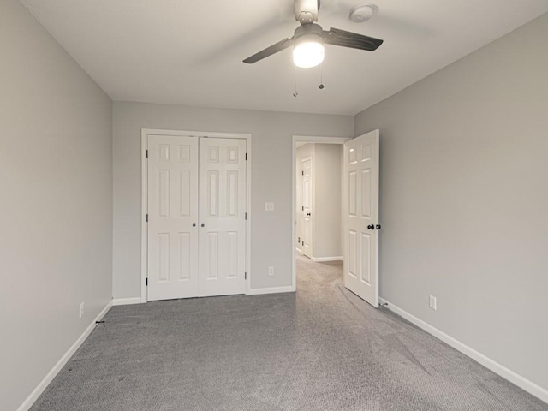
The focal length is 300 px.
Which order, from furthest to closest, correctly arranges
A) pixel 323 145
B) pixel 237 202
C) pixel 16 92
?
pixel 323 145 > pixel 237 202 > pixel 16 92

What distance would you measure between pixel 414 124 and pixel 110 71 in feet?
9.63

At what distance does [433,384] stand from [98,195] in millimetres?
3287

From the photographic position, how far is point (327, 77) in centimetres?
282

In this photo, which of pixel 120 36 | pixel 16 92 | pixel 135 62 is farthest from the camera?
pixel 135 62

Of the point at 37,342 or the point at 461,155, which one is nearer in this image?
the point at 37,342

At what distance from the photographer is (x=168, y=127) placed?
3.60 m

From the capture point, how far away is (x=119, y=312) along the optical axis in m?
3.26

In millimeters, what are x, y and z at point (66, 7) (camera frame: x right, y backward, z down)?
(-1253, -1788, -1197)

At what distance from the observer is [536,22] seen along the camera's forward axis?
1894mm

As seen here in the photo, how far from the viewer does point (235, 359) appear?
234 cm

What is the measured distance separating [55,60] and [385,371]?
10.8 feet

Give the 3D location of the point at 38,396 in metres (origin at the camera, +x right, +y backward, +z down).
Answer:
(-1.49, -1.87, 1.20)

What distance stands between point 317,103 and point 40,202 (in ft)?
9.45

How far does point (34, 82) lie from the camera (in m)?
1.84

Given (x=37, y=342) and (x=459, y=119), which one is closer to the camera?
(x=37, y=342)

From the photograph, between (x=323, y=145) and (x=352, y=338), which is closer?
(x=352, y=338)

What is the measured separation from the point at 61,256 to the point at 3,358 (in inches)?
30.0

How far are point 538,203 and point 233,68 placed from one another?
97.8 inches

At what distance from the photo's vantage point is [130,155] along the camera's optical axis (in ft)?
11.5

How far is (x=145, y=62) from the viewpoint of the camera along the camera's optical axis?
2508 millimetres

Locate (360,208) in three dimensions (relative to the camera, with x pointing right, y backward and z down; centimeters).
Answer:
(107, -367, 4)

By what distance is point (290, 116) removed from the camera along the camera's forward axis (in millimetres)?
3936
